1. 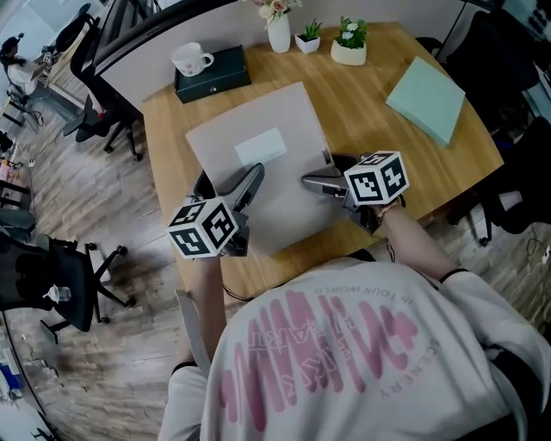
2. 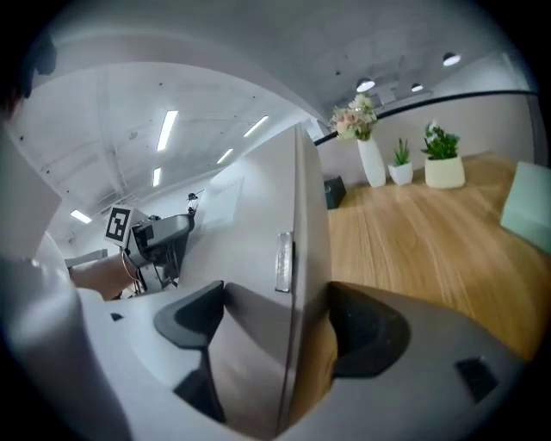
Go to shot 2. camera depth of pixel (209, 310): 79 millimeters
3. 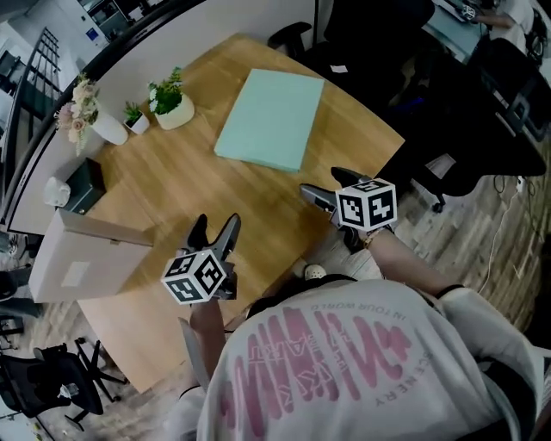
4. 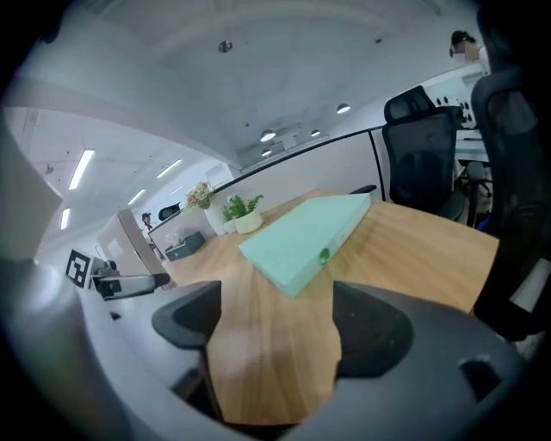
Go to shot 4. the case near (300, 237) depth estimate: 274 millimeters
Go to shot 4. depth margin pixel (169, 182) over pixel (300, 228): 3723 millimeters
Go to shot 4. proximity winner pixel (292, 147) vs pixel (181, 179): Pixel (181, 179)
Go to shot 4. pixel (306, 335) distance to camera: 120 millimeters
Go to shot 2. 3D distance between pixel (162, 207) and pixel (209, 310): 5670 millimeters
